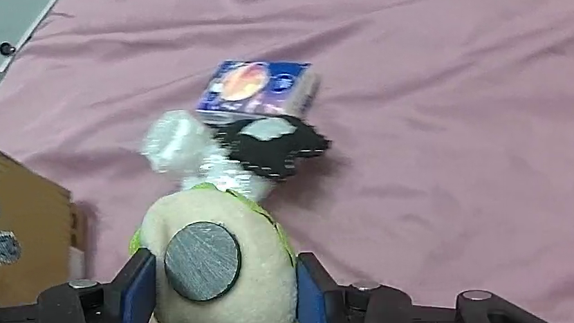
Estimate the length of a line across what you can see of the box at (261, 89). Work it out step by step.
Actual span ≈ 7.7 cm
Opposite edges: (203, 94), (316, 85)
Span in pixels = √((316 - 203)² + (94 - 85)²) = 113 px
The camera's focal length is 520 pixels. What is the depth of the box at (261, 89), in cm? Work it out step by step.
Distance = focal length · actual span / span in pixels = 520 · 7.7 / 113 = 35.4 cm
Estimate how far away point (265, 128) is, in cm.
27.5
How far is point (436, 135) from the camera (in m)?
0.270
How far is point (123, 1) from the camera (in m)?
0.534
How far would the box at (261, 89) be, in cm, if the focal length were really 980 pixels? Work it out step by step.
Distance = focal length · actual span / span in pixels = 980 · 7.7 / 113 = 66.8 cm
